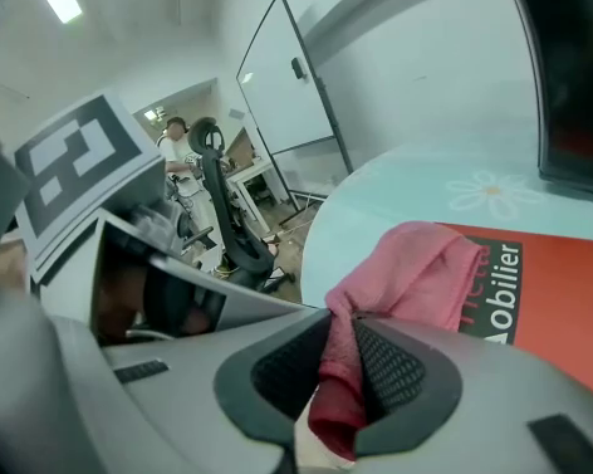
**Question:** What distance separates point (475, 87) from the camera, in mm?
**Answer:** 380 millimetres

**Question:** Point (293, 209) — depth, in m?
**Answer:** 2.456 metres

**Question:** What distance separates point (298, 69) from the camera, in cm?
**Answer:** 77.2 centimetres

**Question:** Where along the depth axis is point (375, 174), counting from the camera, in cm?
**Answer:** 43.7 centimetres

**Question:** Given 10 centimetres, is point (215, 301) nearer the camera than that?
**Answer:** Yes

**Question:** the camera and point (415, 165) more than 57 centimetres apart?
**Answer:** No

